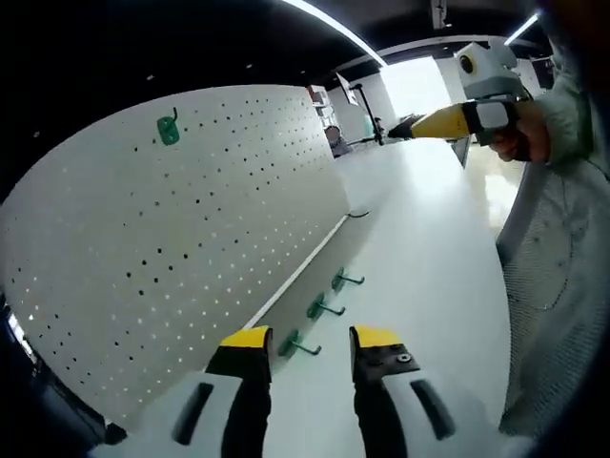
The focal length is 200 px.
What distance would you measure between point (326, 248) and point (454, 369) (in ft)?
1.121

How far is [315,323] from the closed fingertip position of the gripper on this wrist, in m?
0.151

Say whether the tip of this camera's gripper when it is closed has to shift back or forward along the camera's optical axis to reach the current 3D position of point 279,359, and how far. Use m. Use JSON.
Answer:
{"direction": "forward", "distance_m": 0.094}

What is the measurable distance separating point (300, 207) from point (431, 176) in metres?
0.489

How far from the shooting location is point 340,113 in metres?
4.596

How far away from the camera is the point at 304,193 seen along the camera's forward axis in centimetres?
40.4

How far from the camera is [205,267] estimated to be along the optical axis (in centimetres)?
24.0

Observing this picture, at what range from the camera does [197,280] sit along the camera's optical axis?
0.755ft

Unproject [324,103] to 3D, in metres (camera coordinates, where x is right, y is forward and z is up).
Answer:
(0.365, 4.004, 3.020)

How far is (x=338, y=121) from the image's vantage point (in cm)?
470.4

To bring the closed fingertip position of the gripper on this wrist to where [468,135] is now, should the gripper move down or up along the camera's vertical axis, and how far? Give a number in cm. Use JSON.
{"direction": "up", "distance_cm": 12.5}

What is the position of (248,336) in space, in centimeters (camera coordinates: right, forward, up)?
(-3.2, 9.3, -5.4)

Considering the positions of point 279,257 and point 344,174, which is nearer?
point 279,257

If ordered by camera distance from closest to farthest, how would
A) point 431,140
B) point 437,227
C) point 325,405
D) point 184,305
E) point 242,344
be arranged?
point 242,344
point 325,405
point 184,305
point 437,227
point 431,140

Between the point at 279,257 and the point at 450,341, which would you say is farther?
the point at 279,257

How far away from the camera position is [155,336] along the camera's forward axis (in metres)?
0.172

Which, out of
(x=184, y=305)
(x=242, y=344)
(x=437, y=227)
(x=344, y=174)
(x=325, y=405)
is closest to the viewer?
(x=242, y=344)

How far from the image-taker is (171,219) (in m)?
0.204

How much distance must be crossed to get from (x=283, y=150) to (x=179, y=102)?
0.213 m

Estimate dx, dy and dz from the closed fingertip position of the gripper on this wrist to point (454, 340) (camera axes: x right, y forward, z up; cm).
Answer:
(15.5, 2.4, -6.2)

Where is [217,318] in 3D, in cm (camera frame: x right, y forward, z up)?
(-12.9, 24.7, -12.0)

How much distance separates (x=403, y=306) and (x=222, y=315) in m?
0.246

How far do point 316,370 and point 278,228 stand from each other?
235 millimetres

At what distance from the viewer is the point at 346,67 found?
3.865 metres

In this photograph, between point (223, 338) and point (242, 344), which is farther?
point (223, 338)

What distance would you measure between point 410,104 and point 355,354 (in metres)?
5.782

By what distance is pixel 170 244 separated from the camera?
20.3 centimetres
